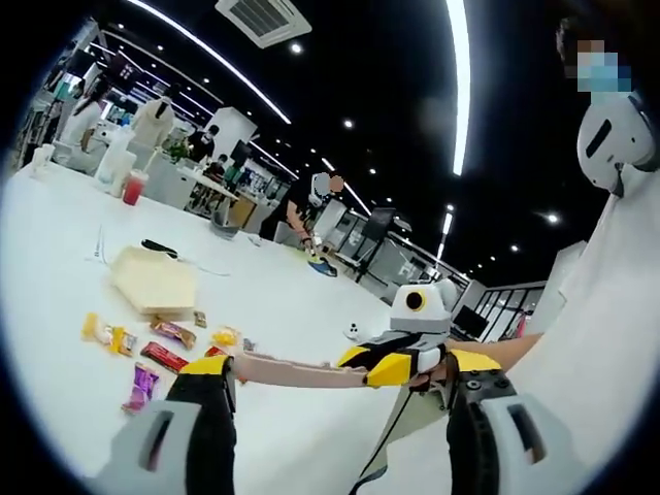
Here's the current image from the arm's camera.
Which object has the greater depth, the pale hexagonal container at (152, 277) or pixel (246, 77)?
pixel (246, 77)
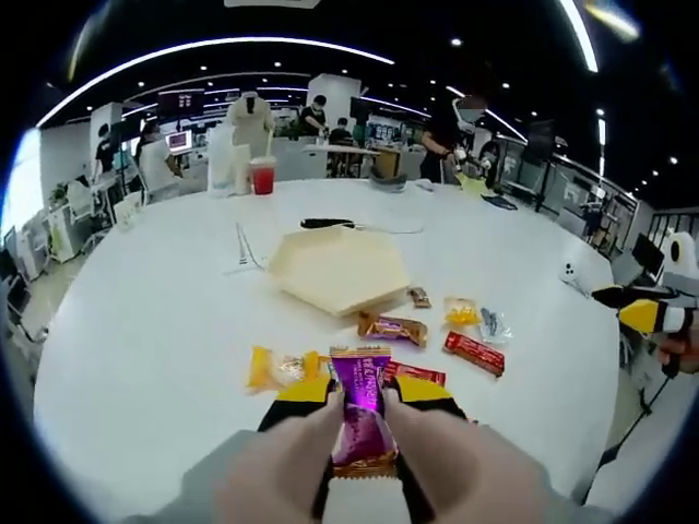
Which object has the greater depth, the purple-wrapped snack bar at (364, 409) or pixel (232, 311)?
pixel (232, 311)
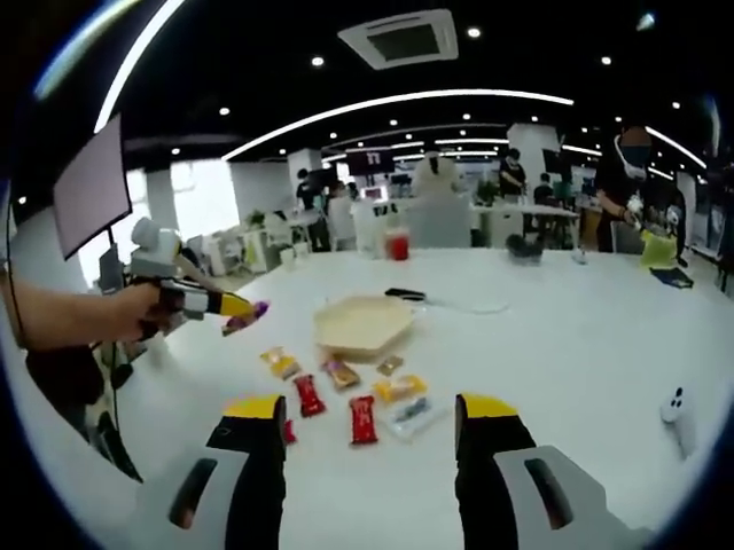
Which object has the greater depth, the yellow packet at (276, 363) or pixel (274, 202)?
pixel (274, 202)
